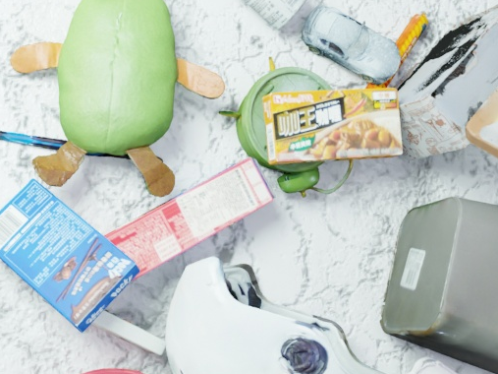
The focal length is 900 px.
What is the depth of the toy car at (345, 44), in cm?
104.2
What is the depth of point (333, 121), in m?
0.97
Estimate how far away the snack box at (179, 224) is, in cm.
96.8
